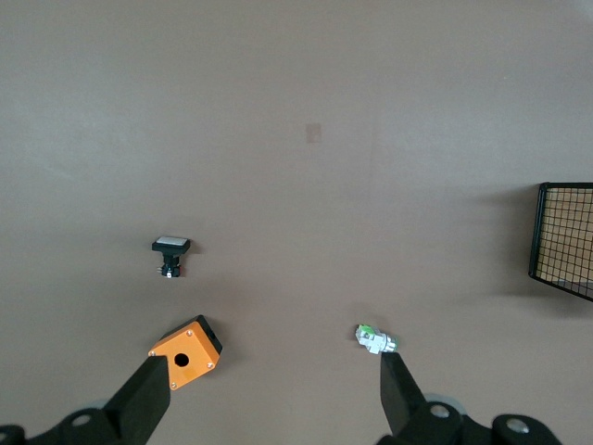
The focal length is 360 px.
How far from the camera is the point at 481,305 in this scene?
599 mm

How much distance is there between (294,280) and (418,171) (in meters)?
0.265

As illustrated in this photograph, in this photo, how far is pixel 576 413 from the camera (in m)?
0.628

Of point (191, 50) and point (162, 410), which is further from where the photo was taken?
point (191, 50)

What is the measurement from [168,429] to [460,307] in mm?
543

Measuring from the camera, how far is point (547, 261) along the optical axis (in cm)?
57.3

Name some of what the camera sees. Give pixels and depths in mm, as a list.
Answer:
- green cap [375, 338]: 569 mm
- orange box [185, 351]: 531 mm
- white cap [171, 253]: 547 mm

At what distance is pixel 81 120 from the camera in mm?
549

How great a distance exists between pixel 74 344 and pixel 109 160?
31.1 cm

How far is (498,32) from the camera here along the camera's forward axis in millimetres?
547

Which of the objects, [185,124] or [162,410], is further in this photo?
[185,124]

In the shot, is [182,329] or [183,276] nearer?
[182,329]

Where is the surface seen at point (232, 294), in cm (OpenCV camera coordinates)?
(-11.0, 11.1, 58.8)

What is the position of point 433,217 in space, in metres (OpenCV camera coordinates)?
(0.216, -0.015, 0.580)

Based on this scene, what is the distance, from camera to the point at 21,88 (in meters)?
0.541

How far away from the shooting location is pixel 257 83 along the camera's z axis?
54.8cm

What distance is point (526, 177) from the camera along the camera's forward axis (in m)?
0.575

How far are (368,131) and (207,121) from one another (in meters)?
0.251
